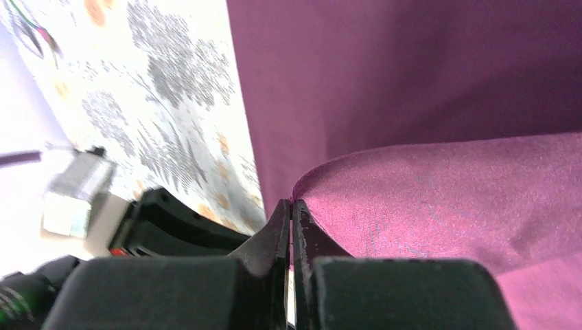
### Is the spot at (553, 159) or the spot at (253, 104) the nearer one?
the spot at (553, 159)

### Determine whether the spot at (499, 84) is positioned at a distance of less than 9.1 inches from the camera.
yes

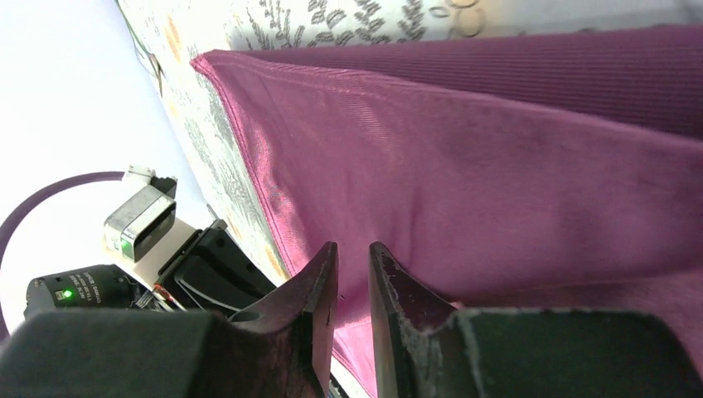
### Is the spot at (481, 88) or the spot at (79, 175) the nearer one?
the spot at (481, 88)

### Determine whether the spot at (634, 240) is positioned at a distance of less than 4 inches from the camera.
yes

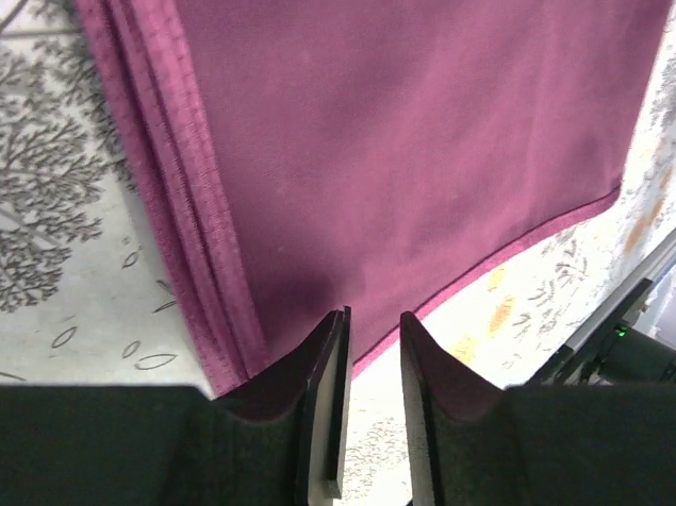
### Determine whether the spot at (357, 68) is positioned at a distance of less than 4 inches from the camera.
no

